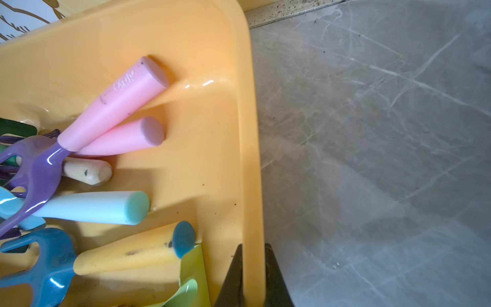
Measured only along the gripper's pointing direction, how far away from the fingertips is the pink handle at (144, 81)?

6.7 cm

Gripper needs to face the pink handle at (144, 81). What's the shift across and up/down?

Left by 7.6 cm; up by 7.7 cm

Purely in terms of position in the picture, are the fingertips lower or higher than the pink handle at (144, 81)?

Lower

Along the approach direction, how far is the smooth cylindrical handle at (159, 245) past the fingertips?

1.9 cm

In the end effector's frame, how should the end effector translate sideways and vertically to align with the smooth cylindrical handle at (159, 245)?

Left by 6.5 cm; down by 2.0 cm

